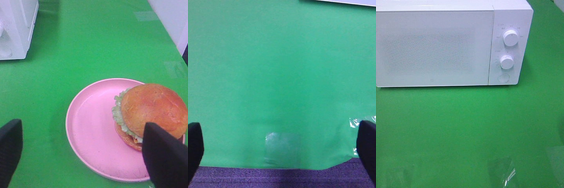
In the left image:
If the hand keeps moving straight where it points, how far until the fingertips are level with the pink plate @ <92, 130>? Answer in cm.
23.3 cm
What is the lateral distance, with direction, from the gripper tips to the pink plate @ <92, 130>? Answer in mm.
right 20 mm
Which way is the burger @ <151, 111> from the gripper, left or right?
right
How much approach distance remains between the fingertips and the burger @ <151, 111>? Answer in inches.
6.8 in
